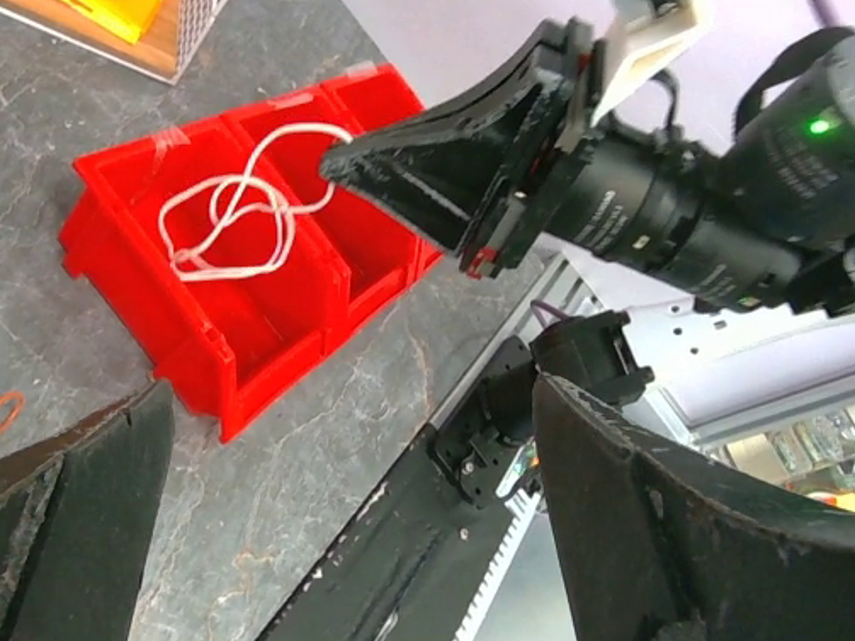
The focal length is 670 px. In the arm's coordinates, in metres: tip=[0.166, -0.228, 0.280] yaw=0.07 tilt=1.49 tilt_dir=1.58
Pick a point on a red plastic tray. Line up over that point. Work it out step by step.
Red plastic tray: pixel (250, 342)
Spot straight below the gripper: (36, 598)
Offset right in the image ≈ 0.101 m
Offset up in the image ≈ 0.184 m
Image right, in the arm's axes = (cos(yaw), sin(yaw)) = (cos(0.07), sin(0.07)) = (0.998, 0.070)
Image up, in the arm's axes = (-sin(yaw), cos(yaw)) = (-0.070, 0.998)
Move = offset right * image right + offset up * image up = 0.101 * (0.998, 0.070) + 0.184 * (-0.070, 0.998) = (0.088, 0.191) m
Target = tip + move = (0.166, -0.228) + (0.088, 0.191) = (0.254, -0.037) m
Distance to move = sqrt(0.088^2 + 0.191^2) = 0.210 m
Lined up already (within 0.02 m)? 0.210 >= 0.02, so no
